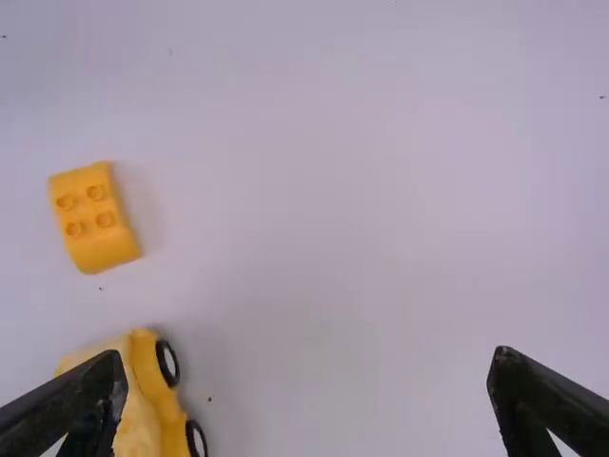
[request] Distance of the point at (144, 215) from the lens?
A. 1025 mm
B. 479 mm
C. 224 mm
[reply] C
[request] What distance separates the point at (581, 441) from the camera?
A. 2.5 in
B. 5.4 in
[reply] A
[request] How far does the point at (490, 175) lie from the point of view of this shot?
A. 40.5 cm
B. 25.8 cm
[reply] B
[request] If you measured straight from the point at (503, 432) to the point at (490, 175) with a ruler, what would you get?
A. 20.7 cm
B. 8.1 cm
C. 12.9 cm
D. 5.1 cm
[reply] A
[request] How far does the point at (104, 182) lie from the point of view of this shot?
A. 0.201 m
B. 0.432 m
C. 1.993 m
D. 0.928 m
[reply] A
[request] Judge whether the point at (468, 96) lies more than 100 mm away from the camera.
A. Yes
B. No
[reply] A
